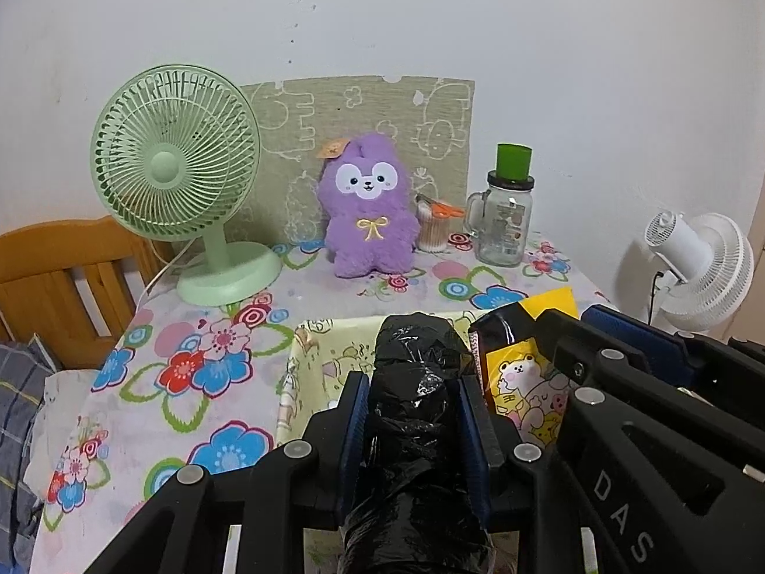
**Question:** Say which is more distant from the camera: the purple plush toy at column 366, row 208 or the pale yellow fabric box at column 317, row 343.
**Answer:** the purple plush toy

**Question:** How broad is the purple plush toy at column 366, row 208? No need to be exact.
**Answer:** 13 centimetres

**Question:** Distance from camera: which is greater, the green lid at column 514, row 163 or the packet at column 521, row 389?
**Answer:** the green lid

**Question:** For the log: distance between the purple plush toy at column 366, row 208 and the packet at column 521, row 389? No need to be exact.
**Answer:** 41 centimetres

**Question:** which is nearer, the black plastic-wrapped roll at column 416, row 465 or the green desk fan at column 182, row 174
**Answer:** the black plastic-wrapped roll

